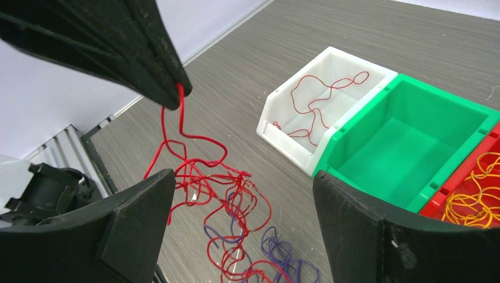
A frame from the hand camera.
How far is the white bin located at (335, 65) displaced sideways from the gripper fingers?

right: 150 mm

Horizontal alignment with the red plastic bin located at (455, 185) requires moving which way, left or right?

right

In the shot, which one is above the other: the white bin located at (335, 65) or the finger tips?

the white bin located at (335, 65)

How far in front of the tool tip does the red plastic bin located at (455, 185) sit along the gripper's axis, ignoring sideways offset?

47 mm

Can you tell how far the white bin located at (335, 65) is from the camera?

417 mm

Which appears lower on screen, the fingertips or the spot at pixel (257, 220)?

the spot at pixel (257, 220)

